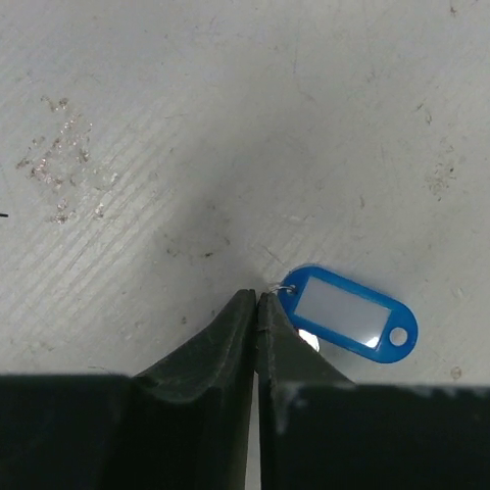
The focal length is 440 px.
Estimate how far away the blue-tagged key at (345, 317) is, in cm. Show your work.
Physical size ≈ 2.3 cm
Edge pixels: (335, 343), (360, 285)
Size in pixels = √((360 − 335)² + (343 − 285)²) = 63 px
Depth = focal length × physical size / size in pixels = 440 × 2.3 / 63 = 16.1 cm
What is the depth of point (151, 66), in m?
0.136
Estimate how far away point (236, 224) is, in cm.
14.8
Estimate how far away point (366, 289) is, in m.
0.157
